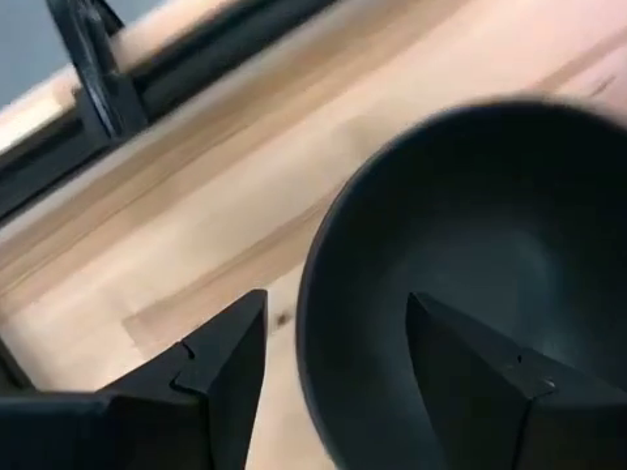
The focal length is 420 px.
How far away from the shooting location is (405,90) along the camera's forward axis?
209 mm

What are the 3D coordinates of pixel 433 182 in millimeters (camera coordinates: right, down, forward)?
(50, -22, 179)

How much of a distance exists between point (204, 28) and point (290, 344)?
5.88 inches

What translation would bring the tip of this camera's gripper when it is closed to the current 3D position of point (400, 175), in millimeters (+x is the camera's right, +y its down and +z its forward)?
(26, -44, 59)

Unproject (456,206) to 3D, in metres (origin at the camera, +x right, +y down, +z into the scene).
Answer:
(0.064, -0.013, 0.191)

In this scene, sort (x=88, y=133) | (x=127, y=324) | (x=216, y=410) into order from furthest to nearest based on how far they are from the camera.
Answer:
(x=127, y=324) > (x=88, y=133) > (x=216, y=410)

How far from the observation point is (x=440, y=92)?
0.690ft

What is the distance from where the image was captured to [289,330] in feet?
0.671

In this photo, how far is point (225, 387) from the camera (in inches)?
2.74

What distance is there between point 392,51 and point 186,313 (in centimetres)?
16.3

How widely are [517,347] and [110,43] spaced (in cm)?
21.0

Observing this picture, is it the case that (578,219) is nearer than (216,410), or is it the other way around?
(216,410)

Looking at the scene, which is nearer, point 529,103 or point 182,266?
point 529,103

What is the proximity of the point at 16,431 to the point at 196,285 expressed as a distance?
0.171 m

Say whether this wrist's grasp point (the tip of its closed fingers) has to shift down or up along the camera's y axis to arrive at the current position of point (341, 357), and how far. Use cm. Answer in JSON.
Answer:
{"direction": "down", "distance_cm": 3.1}

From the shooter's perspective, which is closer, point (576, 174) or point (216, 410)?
point (216, 410)

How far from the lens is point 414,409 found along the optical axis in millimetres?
190

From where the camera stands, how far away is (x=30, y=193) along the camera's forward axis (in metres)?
0.185

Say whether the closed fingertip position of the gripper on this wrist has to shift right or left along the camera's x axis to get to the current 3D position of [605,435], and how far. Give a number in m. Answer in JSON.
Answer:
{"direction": "right", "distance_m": 0.023}

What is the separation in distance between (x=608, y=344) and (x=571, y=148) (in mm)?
89

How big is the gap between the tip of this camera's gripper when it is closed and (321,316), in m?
0.056

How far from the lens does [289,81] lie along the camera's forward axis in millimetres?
206

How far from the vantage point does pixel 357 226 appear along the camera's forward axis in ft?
0.555

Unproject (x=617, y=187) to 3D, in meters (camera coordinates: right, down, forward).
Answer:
(0.122, -0.019, 0.171)

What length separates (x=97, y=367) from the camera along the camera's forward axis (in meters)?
0.198

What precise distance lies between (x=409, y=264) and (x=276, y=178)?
75mm

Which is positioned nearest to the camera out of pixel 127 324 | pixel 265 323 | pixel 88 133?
pixel 265 323
